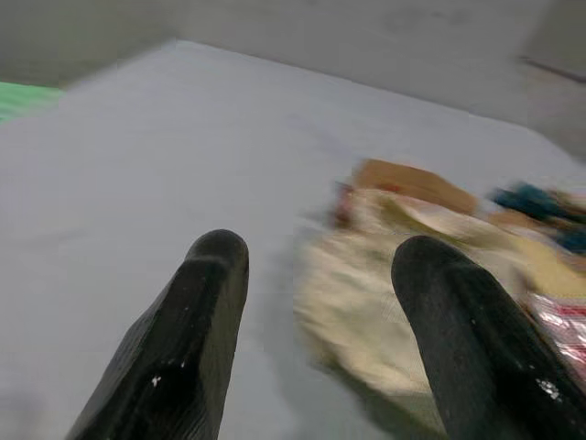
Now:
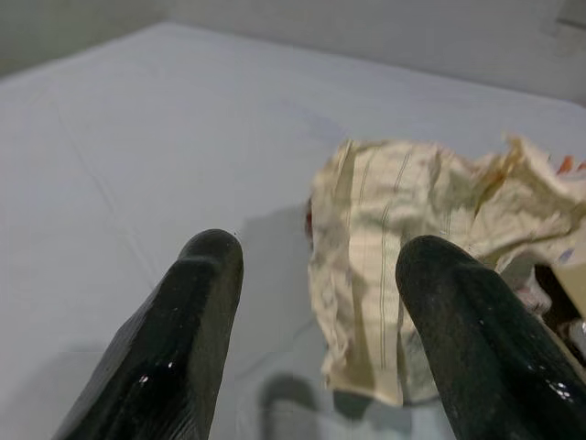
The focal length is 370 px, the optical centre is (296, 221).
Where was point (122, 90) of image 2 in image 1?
[162, 102]
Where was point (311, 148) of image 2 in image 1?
[322, 158]
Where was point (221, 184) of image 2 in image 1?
[262, 183]
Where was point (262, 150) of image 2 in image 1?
[285, 158]
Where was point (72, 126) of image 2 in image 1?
[136, 132]
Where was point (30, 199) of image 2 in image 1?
[129, 188]
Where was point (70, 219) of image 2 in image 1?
[163, 204]
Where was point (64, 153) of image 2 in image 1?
[139, 155]
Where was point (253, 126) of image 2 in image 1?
[274, 138]
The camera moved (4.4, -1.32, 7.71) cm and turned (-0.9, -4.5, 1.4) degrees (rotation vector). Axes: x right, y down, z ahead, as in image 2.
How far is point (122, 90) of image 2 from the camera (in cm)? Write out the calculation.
Match in image 1: (162, 102)
Lens distortion: small
Corrected for the turn = (162, 102) rotated by (0.9, 4.5, -1.4) degrees = (191, 102)
Parallax in x = 191 - 122 = 69 px
Pixels from centre = 191 - 296 = -105 px
Depth = (focal length · move right - pixels from centre · move ahead) / parallax = (370 · 4.4 - (-105) · 7.71) / 69 = (1628 - (-809.55)) / 69 = 2437.55 / 69 = 35.3 cm
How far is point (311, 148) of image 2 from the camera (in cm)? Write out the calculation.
Match in image 1: (322, 158)
Lens distortion: small
Corrected for the turn = (322, 158) rotated by (0.9, 4.5, -1.4) degrees = (350, 150)
Parallax in x = 350 - 311 = 39 px
Pixels from centre = 350 - 296 = 54 px
Depth = (focal length · move right - pixels from centre · move ahead) / parallax = (370 · 4.4 - 54 · 7.71) / 39 = (1628 - 416.34) / 39 = 1211.66 / 39 = 31.1 cm
